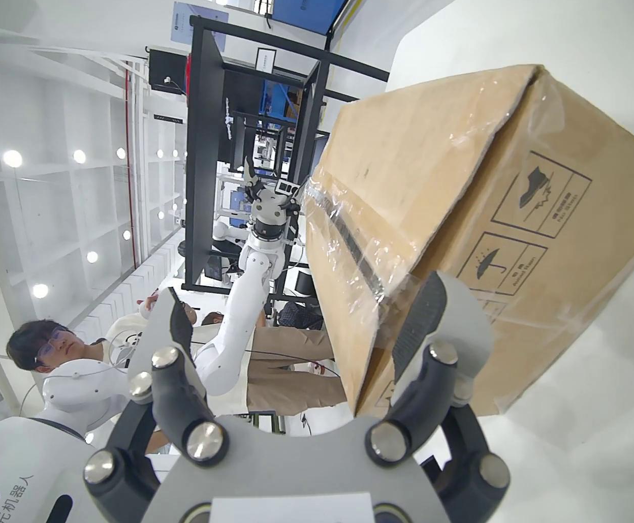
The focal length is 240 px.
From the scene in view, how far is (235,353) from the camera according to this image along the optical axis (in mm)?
548

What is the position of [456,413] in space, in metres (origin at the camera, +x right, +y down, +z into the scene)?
(0.044, 0.049, 0.077)

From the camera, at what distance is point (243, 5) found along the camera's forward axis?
286.4cm

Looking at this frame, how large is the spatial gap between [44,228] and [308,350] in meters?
4.821

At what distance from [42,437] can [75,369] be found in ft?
0.486

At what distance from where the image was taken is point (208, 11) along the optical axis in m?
2.608

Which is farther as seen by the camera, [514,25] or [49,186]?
[49,186]

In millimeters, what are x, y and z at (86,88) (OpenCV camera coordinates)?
(-3708, -2800, 3540)

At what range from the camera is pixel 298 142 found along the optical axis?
0.943m

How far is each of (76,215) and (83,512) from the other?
5248 mm

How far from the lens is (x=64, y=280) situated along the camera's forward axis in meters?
3.718

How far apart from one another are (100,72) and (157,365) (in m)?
5.923

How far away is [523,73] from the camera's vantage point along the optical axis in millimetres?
94

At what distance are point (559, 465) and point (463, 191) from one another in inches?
9.61

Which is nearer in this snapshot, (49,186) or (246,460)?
(246,460)

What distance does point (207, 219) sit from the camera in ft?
2.864

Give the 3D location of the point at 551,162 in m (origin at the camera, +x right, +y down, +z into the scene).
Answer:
(0.107, -0.045, 0.109)

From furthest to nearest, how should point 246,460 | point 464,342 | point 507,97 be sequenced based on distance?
point 507,97 → point 464,342 → point 246,460

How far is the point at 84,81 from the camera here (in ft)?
11.096

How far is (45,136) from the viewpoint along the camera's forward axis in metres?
3.118

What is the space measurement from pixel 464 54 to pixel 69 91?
545.3 cm

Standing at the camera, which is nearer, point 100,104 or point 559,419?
point 559,419

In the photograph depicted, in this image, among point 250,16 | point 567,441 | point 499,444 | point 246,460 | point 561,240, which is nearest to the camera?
point 246,460
